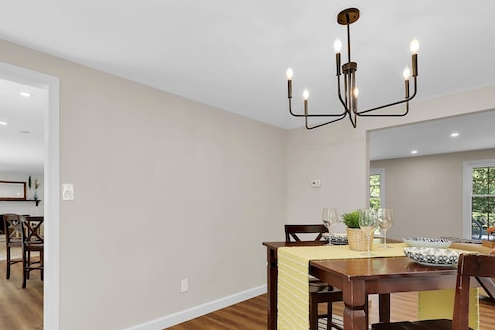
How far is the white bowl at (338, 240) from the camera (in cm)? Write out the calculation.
Edge pixels: (327, 239), (348, 239)
Actual size ≈ 14.1 cm
Size in the image = 348 - 327 = 21 px
Focal length ≈ 310 px
Depth = focal length × actual size / size in the image = 310 × 14.1 / 21 = 208.1 cm
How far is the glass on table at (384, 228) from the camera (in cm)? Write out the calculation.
Edge pixels: (383, 207), (386, 246)
Actual size ≈ 21.3 cm
Size in the image = √((386 - 383)² + (246 - 207)²) = 39 px
Depth = focal length × actual size / size in the image = 310 × 21.3 / 39 = 169.3 cm
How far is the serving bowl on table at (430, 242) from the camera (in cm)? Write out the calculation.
Edge pixels: (403, 241), (451, 243)
Actual size ≈ 26.7 cm
Size in the image = √((451 - 403)² + (243 - 241)²) = 48 px
Depth = focal length × actual size / size in the image = 310 × 26.7 / 48 = 172.4 cm
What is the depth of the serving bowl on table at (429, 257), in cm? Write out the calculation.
Edge pixels: (404, 254), (459, 258)
Actual size ≈ 24.6 cm
Size in the image = √((459 - 404)² + (258 - 254)²) = 55 px
Depth = focal length × actual size / size in the image = 310 × 24.6 / 55 = 138.7 cm
